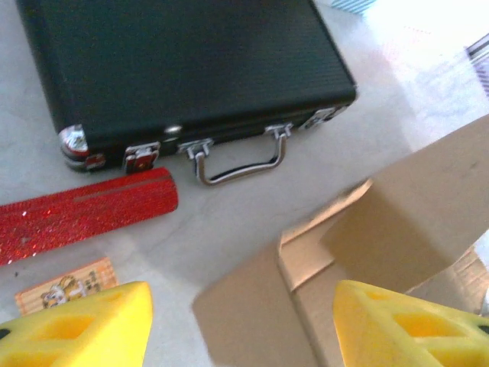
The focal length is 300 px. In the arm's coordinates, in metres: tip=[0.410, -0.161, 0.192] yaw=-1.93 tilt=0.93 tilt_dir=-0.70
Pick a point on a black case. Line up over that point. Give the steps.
Black case: at (176, 73)
Spot straight below the gripper: (153, 307)
Offset right in the image ≈ -0.011 m, after correcting for the viewing angle (in raw pixels, the point is right of the landing spot)
Offset up in the image ≈ 0.172 m
Image right, in the arm's axes = (cos(yaw), sin(yaw)) = (cos(-1.93), sin(-1.93)) = (-0.352, -0.936)
Image up, in the arm's axes = (-sin(yaw), cos(yaw)) = (0.936, -0.352)
Move = offset right × image right + offset up × image up = -0.011 × (-0.352, -0.936) + 0.172 × (0.936, -0.352) = (0.165, -0.050) m
Goal = tip + move = (0.410, -0.161) + (0.165, -0.050) = (0.575, -0.211) m
Distance to move = √(0.165² + (-0.050)²) = 0.172 m
Already lined up (within 0.02 m)? 0.172 ≥ 0.02, so no
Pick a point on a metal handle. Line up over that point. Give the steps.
Metal handle: at (197, 149)
Spot straight below the gripper: (153, 307)
Offset right in the image ≈ 0.020 m
Offset up in the image ≈ 0.128 m
Image right, in the arm's axes = (cos(yaw), sin(yaw)) = (cos(-1.93), sin(-1.93)) = (-0.352, -0.936)
Image up, in the arm's axes = (-sin(yaw), cos(yaw)) = (0.936, -0.352)
Move = offset right × image right + offset up × image up = 0.020 × (-0.352, -0.936) + 0.128 × (0.936, -0.352) = (0.113, -0.064) m
Goal = tip + move = (0.410, -0.161) + (0.113, -0.064) = (0.523, -0.225) m
Distance to move = √(0.113² + (-0.064)²) = 0.130 m
Already lined up (within 0.02 m)? 0.130 ≥ 0.02, so no
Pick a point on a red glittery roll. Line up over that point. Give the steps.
Red glittery roll: at (44, 223)
Spot straight below the gripper: (153, 307)
Offset right in the image ≈ -0.081 m
Offset up in the image ≈ 0.050 m
Image right, in the arm's axes = (cos(yaw), sin(yaw)) = (cos(-1.93), sin(-1.93)) = (-0.352, -0.936)
Image up, in the arm's axes = (-sin(yaw), cos(yaw)) = (0.936, -0.352)
Move = offset right × image right + offset up × image up = -0.081 × (-0.352, -0.936) + 0.050 × (0.936, -0.352) = (0.075, 0.058) m
Goal = tip + move = (0.410, -0.161) + (0.075, 0.058) = (0.485, -0.103) m
Distance to move = √(0.075² + 0.058²) = 0.095 m
Already lined up (within 0.02 m)? 0.095 ≥ 0.02, so no
